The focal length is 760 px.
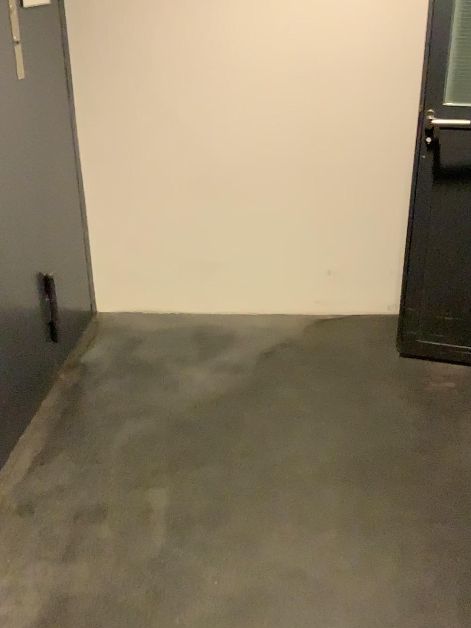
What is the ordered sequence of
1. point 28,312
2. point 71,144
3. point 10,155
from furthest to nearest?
point 71,144
point 28,312
point 10,155

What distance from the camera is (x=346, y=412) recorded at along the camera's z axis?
113 inches

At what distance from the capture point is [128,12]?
10.5ft

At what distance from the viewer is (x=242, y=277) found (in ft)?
12.0

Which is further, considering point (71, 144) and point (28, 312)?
point (71, 144)

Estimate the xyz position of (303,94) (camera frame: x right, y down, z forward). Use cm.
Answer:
(29, -94, 329)

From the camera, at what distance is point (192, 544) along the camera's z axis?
86.7 inches

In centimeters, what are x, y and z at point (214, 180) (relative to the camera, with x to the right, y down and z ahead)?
(-10, -60, 347)

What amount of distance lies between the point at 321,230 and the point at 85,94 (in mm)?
1199

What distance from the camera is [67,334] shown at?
3312mm

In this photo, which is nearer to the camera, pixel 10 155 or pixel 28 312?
pixel 10 155

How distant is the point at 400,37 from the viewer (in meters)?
3.17

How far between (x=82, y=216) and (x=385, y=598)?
225 centimetres

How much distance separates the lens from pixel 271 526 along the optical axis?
7.43 ft

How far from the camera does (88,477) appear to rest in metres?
2.53

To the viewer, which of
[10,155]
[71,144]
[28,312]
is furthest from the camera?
[71,144]

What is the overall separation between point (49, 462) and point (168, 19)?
1.86 metres

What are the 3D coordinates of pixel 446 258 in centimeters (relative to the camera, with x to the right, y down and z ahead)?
(85, -22, 303)

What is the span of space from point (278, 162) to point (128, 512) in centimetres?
176

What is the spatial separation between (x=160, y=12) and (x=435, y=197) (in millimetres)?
1365

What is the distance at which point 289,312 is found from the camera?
370 centimetres

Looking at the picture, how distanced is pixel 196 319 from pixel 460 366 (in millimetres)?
1262
